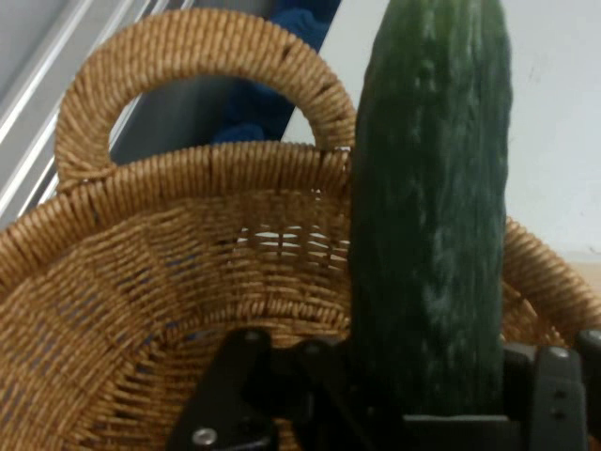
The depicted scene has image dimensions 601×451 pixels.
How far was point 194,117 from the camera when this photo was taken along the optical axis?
58.7 cm

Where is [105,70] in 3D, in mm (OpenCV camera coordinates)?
(-62, -49, 182)

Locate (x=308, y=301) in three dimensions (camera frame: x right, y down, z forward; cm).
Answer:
(0.3, 3.4, 25.3)

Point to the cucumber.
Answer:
(432, 187)

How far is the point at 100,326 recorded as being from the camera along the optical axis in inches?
9.38

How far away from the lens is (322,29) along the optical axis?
610 mm

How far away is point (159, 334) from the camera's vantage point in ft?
0.812

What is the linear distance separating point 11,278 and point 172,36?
0.344 feet

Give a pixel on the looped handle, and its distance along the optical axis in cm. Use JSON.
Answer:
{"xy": [202, 55], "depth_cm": 17.6}

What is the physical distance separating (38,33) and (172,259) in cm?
27.5

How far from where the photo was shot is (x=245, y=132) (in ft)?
1.874

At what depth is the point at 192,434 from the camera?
0.346 feet

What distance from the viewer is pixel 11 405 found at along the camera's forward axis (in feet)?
0.722

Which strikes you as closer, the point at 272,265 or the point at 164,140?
the point at 272,265

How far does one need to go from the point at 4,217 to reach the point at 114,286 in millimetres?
176

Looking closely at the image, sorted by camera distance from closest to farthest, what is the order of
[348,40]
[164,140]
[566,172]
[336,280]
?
1. [336,280]
2. [566,172]
3. [348,40]
4. [164,140]

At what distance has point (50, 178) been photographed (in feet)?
1.237

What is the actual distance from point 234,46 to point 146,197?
0.071 m

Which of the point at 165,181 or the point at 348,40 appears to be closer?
the point at 165,181

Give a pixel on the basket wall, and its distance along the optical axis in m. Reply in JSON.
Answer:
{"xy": [189, 244], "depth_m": 0.237}
